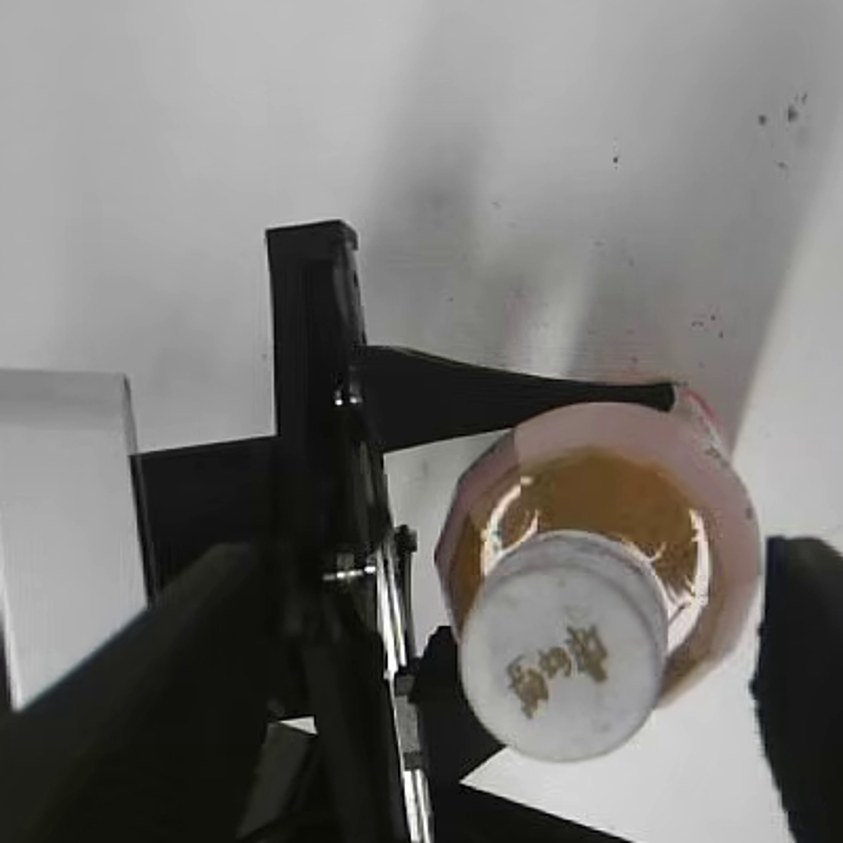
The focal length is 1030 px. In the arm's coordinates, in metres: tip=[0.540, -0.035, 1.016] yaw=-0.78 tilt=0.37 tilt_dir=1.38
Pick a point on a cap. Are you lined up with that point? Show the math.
Cap: at (561, 643)
Where the gripper would land: (556, 547)
Error right in the image ≈ 0.001 m
Error up in the image ≈ -0.013 m
Image right, in the arm's axes = (cos(yaw), sin(yaw)) = (cos(-0.78), sin(-0.78)) = (0.711, -0.703)
Image up, in the arm's axes = (-sin(yaw), cos(yaw)) = (0.703, 0.711)
Move = error right × image right + error up × image up = 0.001 × (0.711, -0.703) + (-0.013) × (0.703, 0.711) = (-0.008, -0.010) m
Goal = tip + move = (0.540, -0.035) + (-0.008, -0.010) = (0.532, -0.045) m
Distance to move = √((-0.008)² + (-0.010)²) = 0.013 m
Lined up (within 0.02 m)? 0.013 < 0.02, so yes
